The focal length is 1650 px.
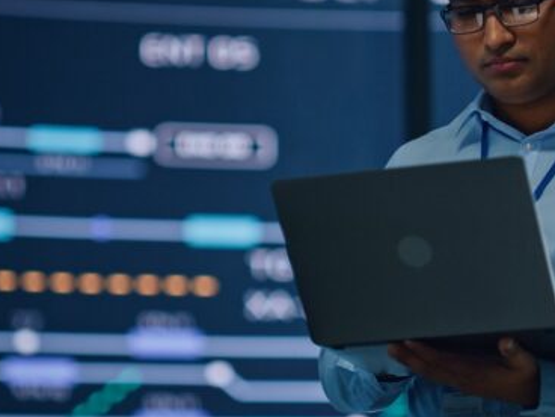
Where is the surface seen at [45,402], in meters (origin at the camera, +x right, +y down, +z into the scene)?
(-0.64, 0.54, 4.58)

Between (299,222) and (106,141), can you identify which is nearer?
(299,222)

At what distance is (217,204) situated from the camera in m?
4.73

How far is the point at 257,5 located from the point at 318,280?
3082 mm

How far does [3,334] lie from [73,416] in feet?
0.97

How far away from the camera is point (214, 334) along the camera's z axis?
4.71 meters

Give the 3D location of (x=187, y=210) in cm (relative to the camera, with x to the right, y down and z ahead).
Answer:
(-26, 1, 471)

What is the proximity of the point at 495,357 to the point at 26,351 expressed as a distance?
2957 mm

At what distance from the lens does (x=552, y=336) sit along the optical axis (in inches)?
66.6

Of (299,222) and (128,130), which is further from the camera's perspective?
(128,130)

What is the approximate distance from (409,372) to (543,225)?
24 centimetres

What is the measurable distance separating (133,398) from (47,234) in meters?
0.51

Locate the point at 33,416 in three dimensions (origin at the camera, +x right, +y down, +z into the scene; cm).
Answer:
(-67, 57, 457)

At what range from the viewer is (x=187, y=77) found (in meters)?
4.74

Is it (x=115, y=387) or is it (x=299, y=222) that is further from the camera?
(x=115, y=387)

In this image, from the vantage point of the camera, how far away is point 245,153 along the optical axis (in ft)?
15.6

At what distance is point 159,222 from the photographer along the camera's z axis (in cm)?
468

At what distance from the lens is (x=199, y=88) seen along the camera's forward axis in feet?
15.6

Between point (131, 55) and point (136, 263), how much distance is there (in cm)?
59

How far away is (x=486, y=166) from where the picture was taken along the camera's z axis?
169cm

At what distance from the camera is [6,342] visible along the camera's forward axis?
456 centimetres
